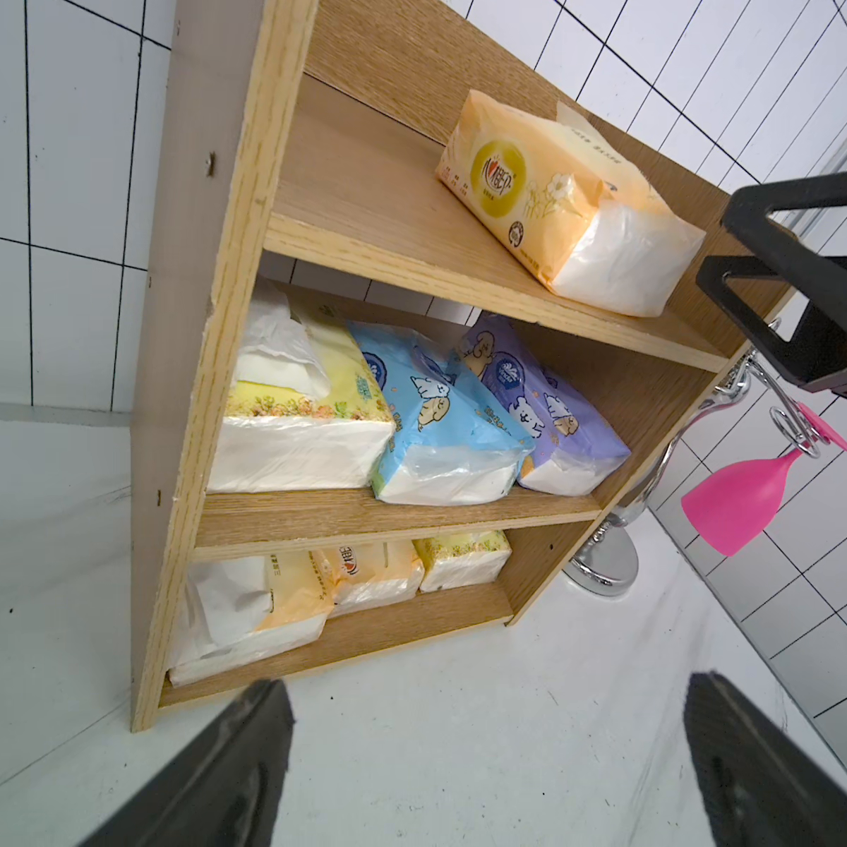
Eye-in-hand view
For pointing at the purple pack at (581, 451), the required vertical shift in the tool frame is down.
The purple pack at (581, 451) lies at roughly 34.3 centimetres from the camera.
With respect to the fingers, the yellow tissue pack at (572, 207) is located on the right.
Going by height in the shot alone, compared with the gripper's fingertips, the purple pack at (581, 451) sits higher.
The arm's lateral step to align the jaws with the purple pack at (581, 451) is 7.7 centimetres right.
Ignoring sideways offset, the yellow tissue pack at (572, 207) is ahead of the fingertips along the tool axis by 16.7 centimetres.
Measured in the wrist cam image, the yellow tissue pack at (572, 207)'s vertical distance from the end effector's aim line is 7.4 centimetres up.
